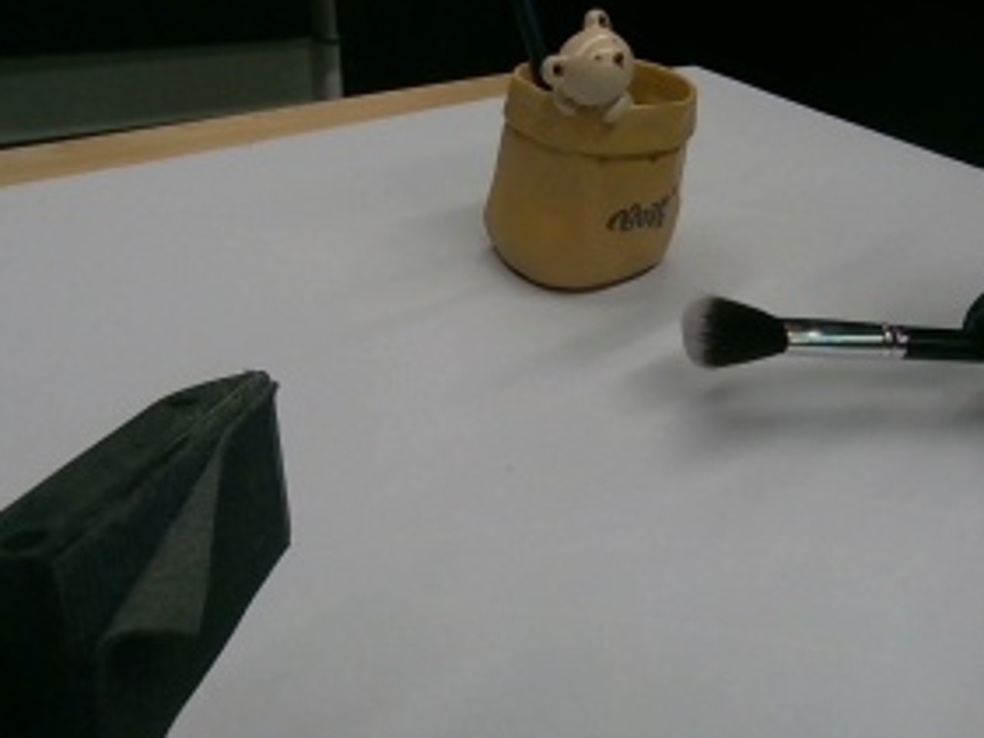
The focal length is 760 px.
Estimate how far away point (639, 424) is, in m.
0.257
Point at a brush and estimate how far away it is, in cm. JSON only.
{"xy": [733, 334], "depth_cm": 24.9}
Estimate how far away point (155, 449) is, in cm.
6.8
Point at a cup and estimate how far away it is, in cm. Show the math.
Location: (590, 169)
Endpoints: (498, 156), (677, 189)
Span in pixels = sqrt((677 - 498)^2 + (189 - 156)^2) = 182 px
True span: about 7.4 cm
Distance from the camera = focal length * true span / span in pixels = 760 * 7.4 / 182 = 30.9 cm
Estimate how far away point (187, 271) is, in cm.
30.2
